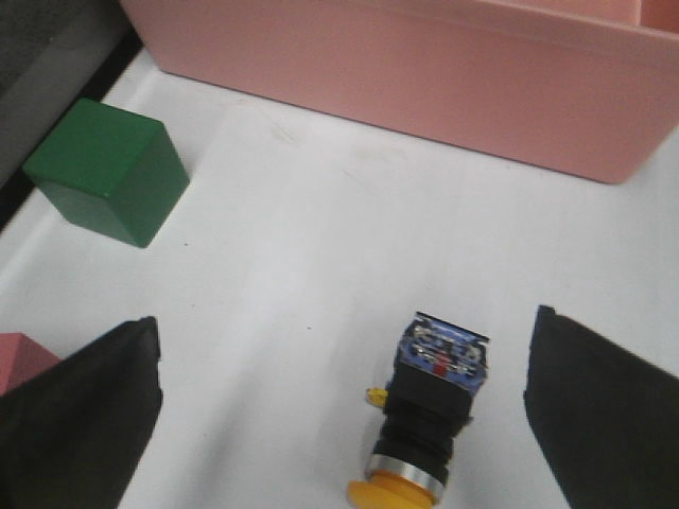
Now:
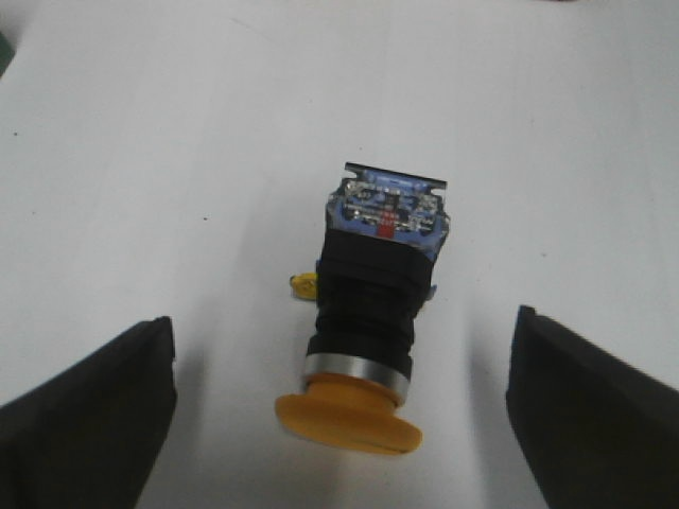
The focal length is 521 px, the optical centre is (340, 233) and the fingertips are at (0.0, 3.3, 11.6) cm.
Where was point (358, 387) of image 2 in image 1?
[407, 486]
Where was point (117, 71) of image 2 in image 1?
[258, 204]
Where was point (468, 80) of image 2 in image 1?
[519, 243]
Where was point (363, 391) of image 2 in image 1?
[410, 490]
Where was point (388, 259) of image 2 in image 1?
[439, 393]
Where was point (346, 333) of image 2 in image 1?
[403, 444]
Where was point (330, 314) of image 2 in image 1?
[393, 426]
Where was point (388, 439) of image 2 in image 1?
out of view
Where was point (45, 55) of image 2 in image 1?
[210, 185]
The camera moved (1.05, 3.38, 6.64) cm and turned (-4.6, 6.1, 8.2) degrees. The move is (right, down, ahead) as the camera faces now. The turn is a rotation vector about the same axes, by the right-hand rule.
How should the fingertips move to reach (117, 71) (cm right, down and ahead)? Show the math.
In image 1: (258, 204)
Lens distortion: small
With the camera's turn undone = (258, 204) rotated by (4.6, -6.1, -8.2) degrees = (193, 177)
Parallax in y = 177 - 71 = 106 px
Pixels from centre = 177 - 233 = -56 px
Depth = (focal length * move down - pixels from centre * move ahead) / parallax = (521 * 3.38 - (-56) * 6.64) / 106 = (1760.98 - (-371.84)) / 106 = 2132.82 / 106 = 20.1 cm
Right of the camera = (x - centre x) * depth / focal length = (117 - 340) * 20.1 / 521 = -8.6 cm
Down from the camera = (y - centre y) * depth / focal length = (71 - 233) * 20.1 / 521 = -6.2 cm
From the fingertips = (right, down, depth) - fingertips = (-8.6, -6.2, 20.1) - (0.0, 3.3, 11.6) = (-8.6, -9.5, 8.5) cm
Between the fingers? no
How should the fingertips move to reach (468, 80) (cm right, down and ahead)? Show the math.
In image 1: (519, 243)
Lens distortion: small
With the camera's turn undone = (519, 243) rotated by (4.6, -6.1, -8.2) degrees = (456, 180)
Parallax in y = 180 - 80 = 100 px
Pixels from centre = 180 - 233 = -53 px
Depth = (focal length * move down - pixels from centre * move ahead) / parallax = (521 * 3.38 - (-53) * 6.64) / 100 = (1760.98 - (-351.92)) / 100 = 2112.9 / 100 = 21.1 cm
Right of the camera = (x - centre x) * depth / focal length = (468 - 340) * 21.1 / 521 = 5.2 cm
Down from the camera = (y - centre y) * depth / focal length = (80 - 233) * 21.1 / 521 = -6.2 cm
From the fingertips = (right, down, depth) - fingertips = (5.2, -6.2, 21.1) - (0.0, 3.3, 11.6) = (5.2, -9.5, 9.5) cm
Between the fingers? no
